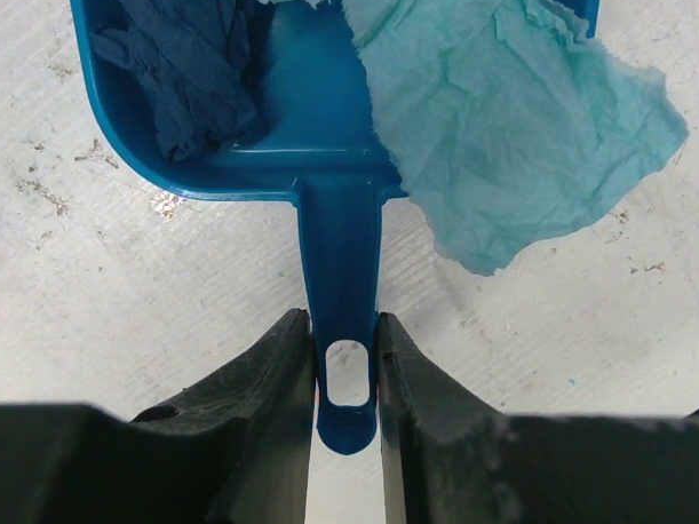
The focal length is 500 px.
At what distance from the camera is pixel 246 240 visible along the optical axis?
0.213 meters

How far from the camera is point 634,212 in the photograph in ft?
0.701

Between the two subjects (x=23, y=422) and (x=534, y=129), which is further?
(x=534, y=129)

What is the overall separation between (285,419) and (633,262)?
0.187 m

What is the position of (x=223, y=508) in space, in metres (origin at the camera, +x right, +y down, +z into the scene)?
(-0.016, 0.031, 0.062)

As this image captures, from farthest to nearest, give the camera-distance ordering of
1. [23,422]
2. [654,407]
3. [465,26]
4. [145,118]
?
[654,407], [145,118], [465,26], [23,422]

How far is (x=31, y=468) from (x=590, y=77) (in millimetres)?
111

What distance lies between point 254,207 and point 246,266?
0.026 m

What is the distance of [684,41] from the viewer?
0.651 ft

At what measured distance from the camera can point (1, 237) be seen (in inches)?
8.25

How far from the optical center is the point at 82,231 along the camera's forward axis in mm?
210

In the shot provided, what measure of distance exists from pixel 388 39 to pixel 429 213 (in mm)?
37

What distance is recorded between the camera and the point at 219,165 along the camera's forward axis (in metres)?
0.127

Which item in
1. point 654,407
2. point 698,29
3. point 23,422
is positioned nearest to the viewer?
point 23,422

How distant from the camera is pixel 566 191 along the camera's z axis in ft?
0.336

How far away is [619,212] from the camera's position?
8.40 inches

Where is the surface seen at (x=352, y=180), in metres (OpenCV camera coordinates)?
(0.001, -0.020, 0.120)

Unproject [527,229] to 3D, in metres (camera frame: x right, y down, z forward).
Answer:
(0.038, -0.007, 0.105)

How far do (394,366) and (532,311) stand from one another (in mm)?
145

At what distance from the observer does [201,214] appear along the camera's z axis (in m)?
0.210

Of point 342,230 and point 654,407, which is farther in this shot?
point 654,407

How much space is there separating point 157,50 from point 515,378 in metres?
0.197

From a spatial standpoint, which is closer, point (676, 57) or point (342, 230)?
point (342, 230)
